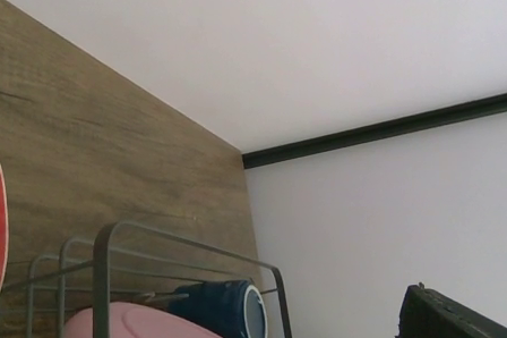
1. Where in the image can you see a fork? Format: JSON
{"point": null}
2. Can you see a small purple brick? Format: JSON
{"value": false}
